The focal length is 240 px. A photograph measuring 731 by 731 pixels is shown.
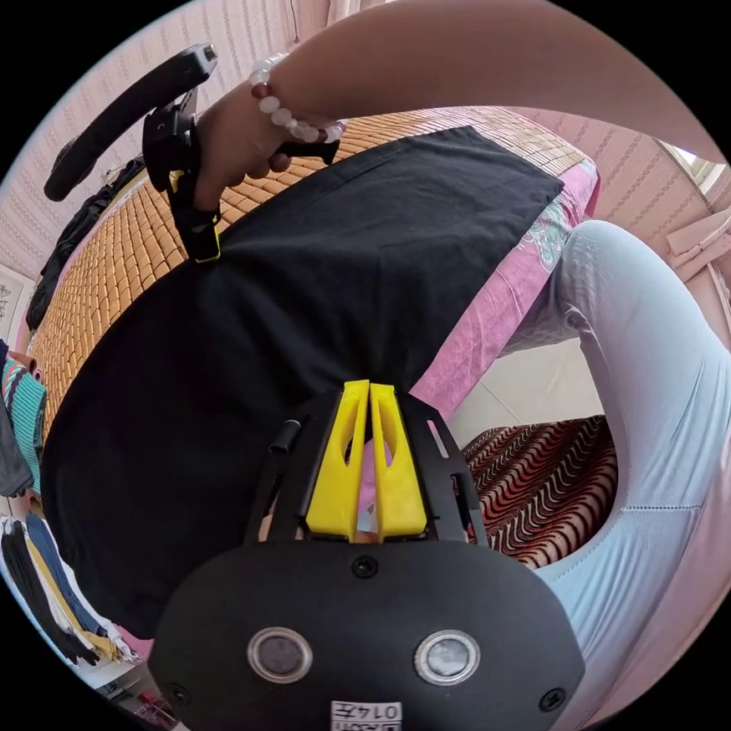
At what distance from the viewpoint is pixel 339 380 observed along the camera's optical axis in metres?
0.19

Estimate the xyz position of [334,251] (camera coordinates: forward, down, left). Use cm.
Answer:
(21.8, -11.3, 3.1)

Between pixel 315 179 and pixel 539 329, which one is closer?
pixel 315 179

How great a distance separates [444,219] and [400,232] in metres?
0.07

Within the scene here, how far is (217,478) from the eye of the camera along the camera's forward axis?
0.15 m

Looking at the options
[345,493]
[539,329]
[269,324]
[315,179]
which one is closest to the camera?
[345,493]

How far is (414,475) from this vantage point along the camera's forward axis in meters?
0.07

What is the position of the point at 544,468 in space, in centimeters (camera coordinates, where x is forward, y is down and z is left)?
(30.1, 17.0, -30.1)

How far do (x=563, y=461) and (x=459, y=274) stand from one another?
330 millimetres

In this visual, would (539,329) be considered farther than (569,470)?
Yes

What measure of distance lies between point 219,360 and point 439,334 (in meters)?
0.20

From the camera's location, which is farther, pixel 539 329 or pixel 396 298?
pixel 539 329

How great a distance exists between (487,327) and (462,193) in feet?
0.67

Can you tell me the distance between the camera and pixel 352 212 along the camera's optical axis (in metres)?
0.24

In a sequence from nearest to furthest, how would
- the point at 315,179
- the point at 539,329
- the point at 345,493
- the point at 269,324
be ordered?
the point at 345,493
the point at 269,324
the point at 315,179
the point at 539,329

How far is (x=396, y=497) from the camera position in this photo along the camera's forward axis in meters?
0.07

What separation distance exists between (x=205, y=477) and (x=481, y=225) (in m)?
0.39

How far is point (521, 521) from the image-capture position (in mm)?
248

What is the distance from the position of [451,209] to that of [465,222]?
28 mm

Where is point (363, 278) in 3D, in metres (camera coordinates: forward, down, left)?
(0.209, -0.080, 0.002)

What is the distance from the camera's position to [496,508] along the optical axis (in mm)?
321

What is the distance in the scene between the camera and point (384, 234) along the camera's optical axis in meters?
0.23

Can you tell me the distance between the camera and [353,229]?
0.762 feet
